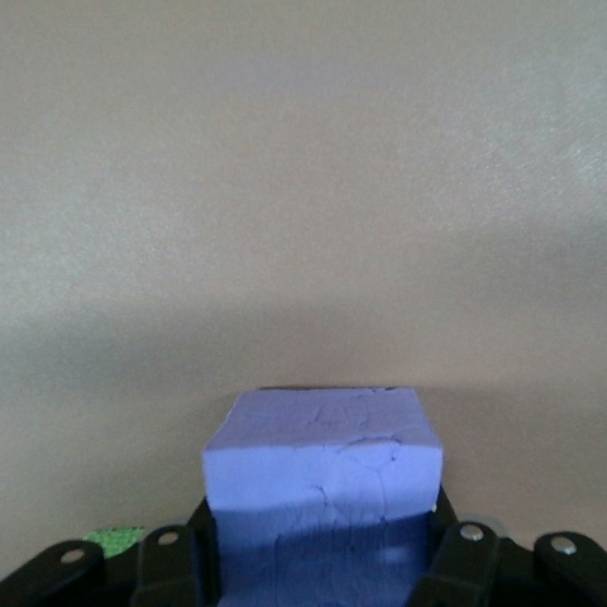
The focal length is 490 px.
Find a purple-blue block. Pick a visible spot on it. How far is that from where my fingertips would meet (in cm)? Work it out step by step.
Where the fingertips would meet: pixel (329, 483), depth ≈ 16.4 cm
Purple-blue block: pixel (324, 477), depth ≈ 12.0 cm
Ahead = object depth − fingertip depth = 12.0 − 16.4 = -4.4 cm
Right of the fingertips ≈ 0.2 cm
Down from the fingertips ≈ -1.7 cm
Straight-line distance = √(ahead² + right² + down²) = √((-4.4)² + 0.2² + (-1.7)²) = 4.7 cm
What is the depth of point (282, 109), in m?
0.173
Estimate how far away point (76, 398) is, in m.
0.187
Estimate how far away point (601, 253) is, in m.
0.177
